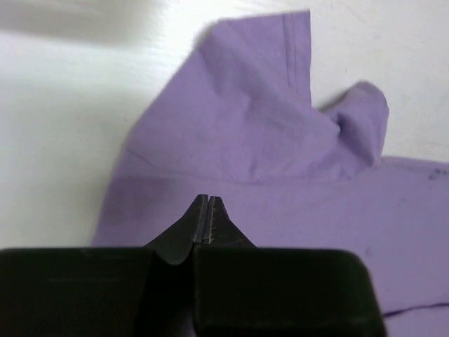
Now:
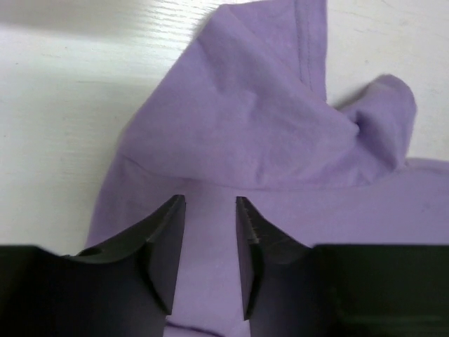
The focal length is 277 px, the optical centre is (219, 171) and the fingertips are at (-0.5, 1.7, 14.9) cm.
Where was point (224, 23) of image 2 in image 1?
[222, 35]
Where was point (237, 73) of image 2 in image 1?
[233, 79]
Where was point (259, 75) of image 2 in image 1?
[253, 81]
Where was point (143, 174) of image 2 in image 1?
[149, 169]
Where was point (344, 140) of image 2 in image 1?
[328, 139]
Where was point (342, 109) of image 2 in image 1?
[325, 111]
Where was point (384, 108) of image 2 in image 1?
[361, 111]
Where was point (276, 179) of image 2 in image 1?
[267, 174]
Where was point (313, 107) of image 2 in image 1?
[300, 109]
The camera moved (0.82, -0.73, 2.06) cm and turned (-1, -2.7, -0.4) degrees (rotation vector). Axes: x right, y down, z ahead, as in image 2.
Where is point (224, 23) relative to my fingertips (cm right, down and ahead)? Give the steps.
In image 1: (222, 35)
Lens distortion: small
Without the rotation = (222, 35) rotated by (1, 2.7, 0.4) degrees = (236, 29)
Disparity in x = 236 − 224 = 12 px
Pixels from centre = 236 − 219 = 17 px
Depth = (focal length × move right − pixels from centre × move ahead) ÷ disparity = (277 × 0.82 − 17 × 2.06) ÷ 12 = (227.14 − 35.02) ÷ 12 = 192.12 ÷ 12 = 16.0 cm
Right of the camera = (x − centre x) × depth ÷ focal length = (224 − 219) × 16.0 ÷ 277 = 0.3 cm
Down from the camera = (y − centre y) × depth ÷ focal length = (23 − 171) × 16.0 ÷ 277 = -8.5 cm
From the fingertips = (right, down, depth) − fingertips = (0.3, -8.5, 16.0) − (-0.5, 1.7, 14.9) = (0.8, -10.2, 1.1) cm
Between the fingers? no
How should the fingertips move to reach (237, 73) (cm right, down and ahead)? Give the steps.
In image 1: (233, 79)
Lens distortion: small
Without the rotation = (233, 79) rotated by (1, 2.7, 0.4) degrees = (247, 73)
Disparity in x = 247 − 237 = 10 px
Pixels from centre = 247 − 219 = 28 px
Depth = (focal length × move right − pixels from centre × move ahead) ÷ disparity = (277 × 0.82 − 28 × 2.06) ÷ 10 = (227.14 − 57.68) ÷ 10 = 169.46 ÷ 10 = 16.9 cm
Right of the camera = (x − centre x) × depth ÷ focal length = (237 − 219) × 16.9 ÷ 277 = 1.1 cm
Down from the camera = (y − centre y) × depth ÷ focal length = (73 − 171) × 16.9 ÷ 277 = -6.0 cm
From the fingertips = (right, down, depth) − fingertips = (1.1, -6.0, 16.9) − (-0.5, 1.7, 14.9) = (1.6, -7.7, 2.0) cm
Between the fingers? no
